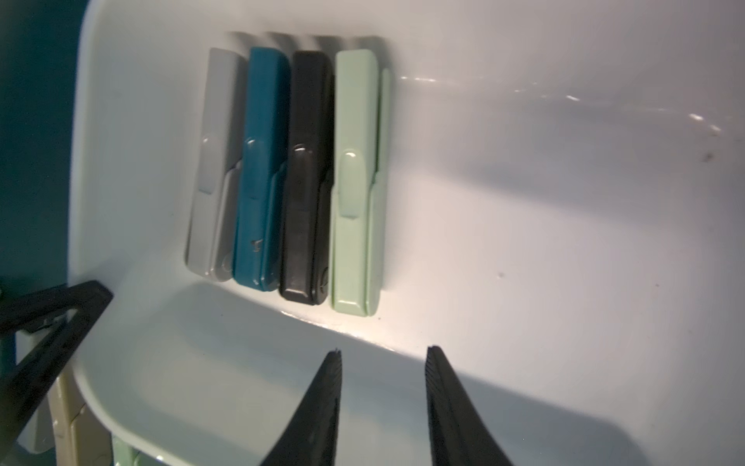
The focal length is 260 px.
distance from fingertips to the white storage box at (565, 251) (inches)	5
